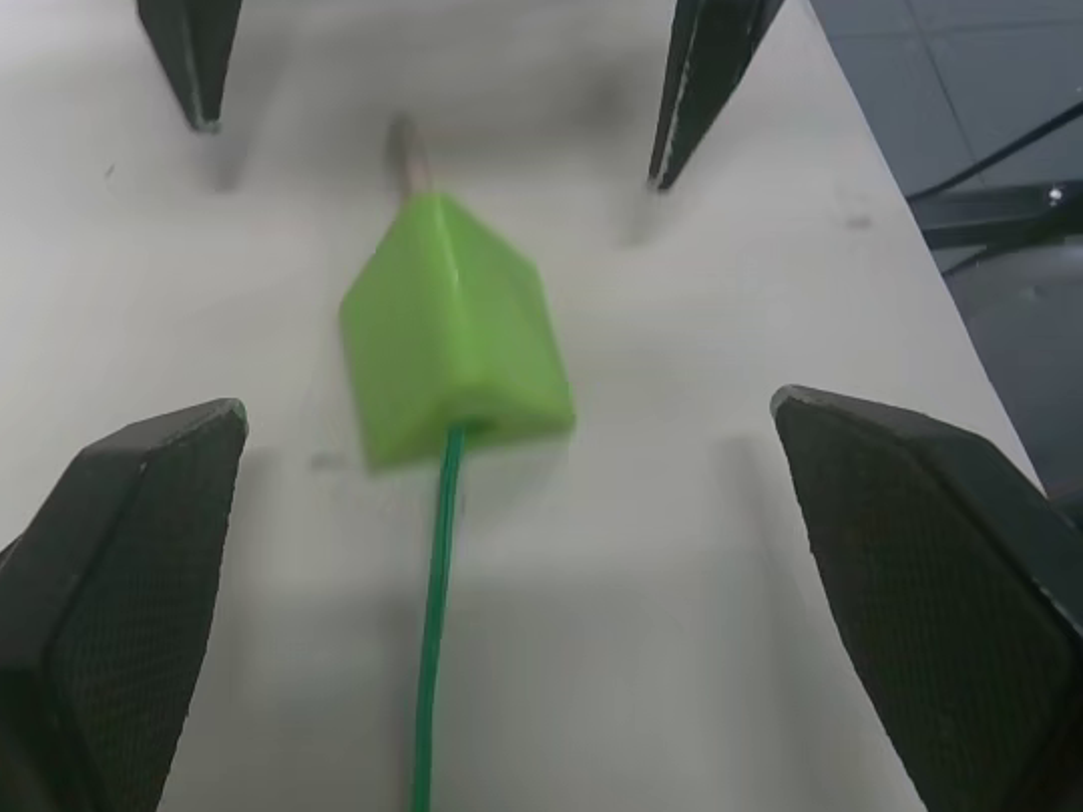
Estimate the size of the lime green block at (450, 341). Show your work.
Real span: about 3.5 cm
Opposite edges: (421, 194), (471, 442)
Span in pixels = sqrt((471 - 421)^2 + (442 - 194)^2) = 253 px
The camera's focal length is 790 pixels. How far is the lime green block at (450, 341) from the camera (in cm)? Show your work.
Distance = focal length * real span / span in pixels = 790 * 3.5 / 253 = 10.9 cm
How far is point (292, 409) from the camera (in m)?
0.119
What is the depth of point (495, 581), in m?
0.107
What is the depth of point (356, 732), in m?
0.098
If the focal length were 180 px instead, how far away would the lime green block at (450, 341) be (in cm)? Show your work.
Distance = focal length * real span / span in pixels = 180 * 3.5 / 253 = 2.5 cm
